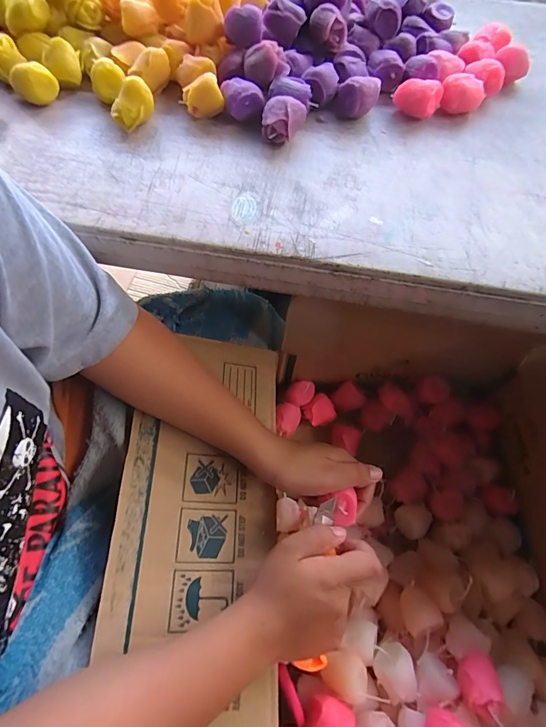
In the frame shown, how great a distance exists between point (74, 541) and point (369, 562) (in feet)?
0.897

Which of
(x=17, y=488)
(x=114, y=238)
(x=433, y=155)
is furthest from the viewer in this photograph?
(x=433, y=155)

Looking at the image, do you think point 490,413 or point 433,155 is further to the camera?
point 490,413

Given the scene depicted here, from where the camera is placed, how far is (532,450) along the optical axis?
48.8cm

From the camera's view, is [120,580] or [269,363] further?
[269,363]

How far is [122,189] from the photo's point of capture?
1.111 ft

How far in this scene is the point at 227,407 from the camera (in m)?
0.374

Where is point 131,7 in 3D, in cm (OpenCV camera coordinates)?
(-14.8, -37.3, 38.0)

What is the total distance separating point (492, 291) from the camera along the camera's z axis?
12.39 inches

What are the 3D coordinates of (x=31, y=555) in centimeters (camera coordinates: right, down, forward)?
(-20.4, 16.0, 34.7)

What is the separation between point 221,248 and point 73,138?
0.204 meters

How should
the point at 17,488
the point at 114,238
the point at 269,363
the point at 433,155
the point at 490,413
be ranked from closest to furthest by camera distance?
the point at 17,488 → the point at 114,238 → the point at 433,155 → the point at 269,363 → the point at 490,413

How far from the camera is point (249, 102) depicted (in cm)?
36.3

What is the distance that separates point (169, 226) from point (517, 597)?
1.747 ft

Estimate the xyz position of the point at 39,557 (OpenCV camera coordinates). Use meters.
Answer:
(-0.199, 0.163, 0.350)

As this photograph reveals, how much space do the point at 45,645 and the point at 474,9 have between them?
3.137 ft

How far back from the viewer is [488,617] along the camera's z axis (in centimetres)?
45.5

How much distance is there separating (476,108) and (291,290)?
295 mm

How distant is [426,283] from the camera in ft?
1.039

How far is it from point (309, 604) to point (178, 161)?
1.308 ft

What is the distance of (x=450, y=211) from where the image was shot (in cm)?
34.5

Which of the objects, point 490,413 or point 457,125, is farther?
point 490,413

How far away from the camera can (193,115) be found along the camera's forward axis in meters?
0.373
